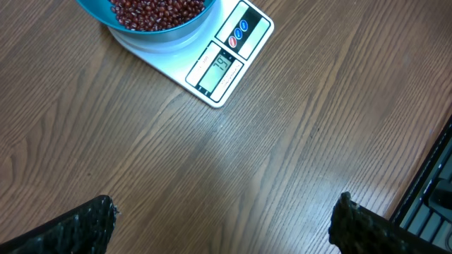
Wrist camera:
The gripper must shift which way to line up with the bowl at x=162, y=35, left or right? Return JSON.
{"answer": "left"}

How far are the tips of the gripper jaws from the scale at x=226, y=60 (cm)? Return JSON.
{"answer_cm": 25.5}

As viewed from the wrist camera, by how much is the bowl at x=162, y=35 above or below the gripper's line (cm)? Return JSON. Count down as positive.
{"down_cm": -5.3}

